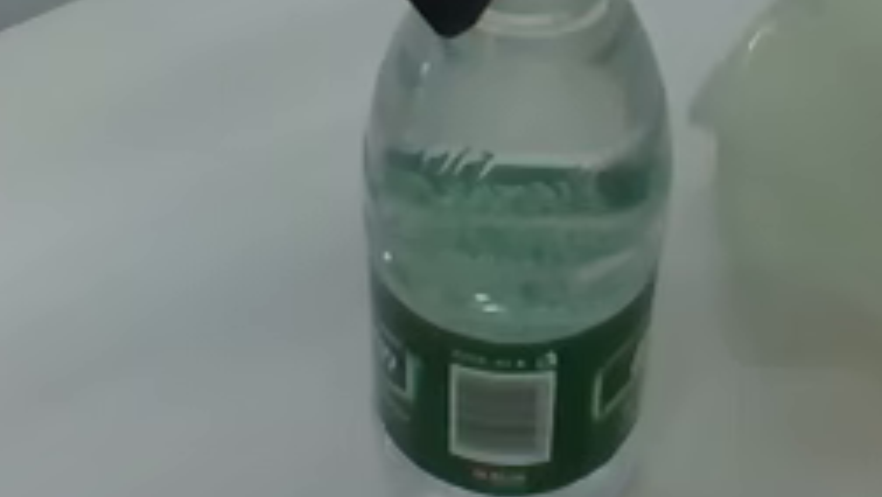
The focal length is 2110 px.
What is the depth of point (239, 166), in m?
0.698
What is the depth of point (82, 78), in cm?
80.7
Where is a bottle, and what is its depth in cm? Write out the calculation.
Pixel: (519, 134)
Endpoints: (369, 180), (670, 180)
Size in pixels = 670 - 369 = 301 px
Real size ≈ 6.1 cm
Depth = focal length × real size / size in pixels = 2110 × 6.1 / 301 = 42.8 cm
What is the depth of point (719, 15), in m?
0.699
